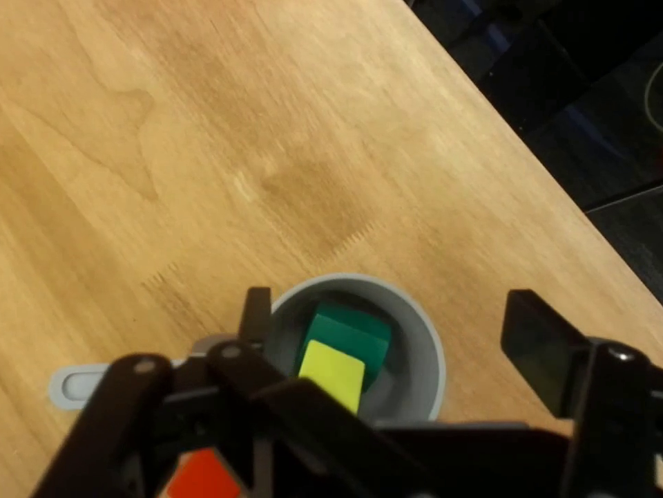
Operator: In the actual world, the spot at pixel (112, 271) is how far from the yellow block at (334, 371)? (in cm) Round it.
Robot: 14cm
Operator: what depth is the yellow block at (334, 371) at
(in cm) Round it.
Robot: 22cm
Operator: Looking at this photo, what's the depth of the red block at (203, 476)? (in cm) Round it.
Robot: 23cm
